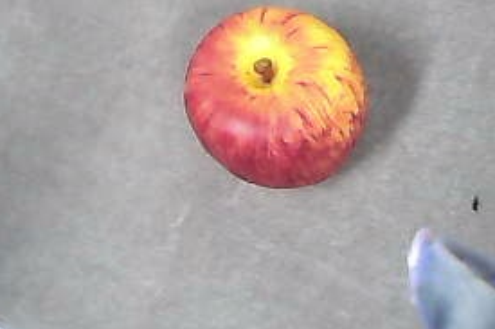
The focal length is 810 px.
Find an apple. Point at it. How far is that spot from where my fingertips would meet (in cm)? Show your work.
Where the fingertips would meet: pixel (139, 252), depth ~ 13.4 cm
Apple: pixel (276, 81), depth ~ 30.9 cm
Ahead = object depth - fingertip depth = 30.9 - 13.4 = 17.5 cm
Right of the fingertips ~ 5.2 cm
Down from the fingertips ~ -3.1 cm
Total distance = sqrt(ahead**2 + right**2 + down**2) = sqrt(17.5**2 + 5.2**2 + (-3.1)**2) = 18.5 cm
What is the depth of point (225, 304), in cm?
34.7
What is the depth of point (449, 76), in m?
0.350
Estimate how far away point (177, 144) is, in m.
0.381
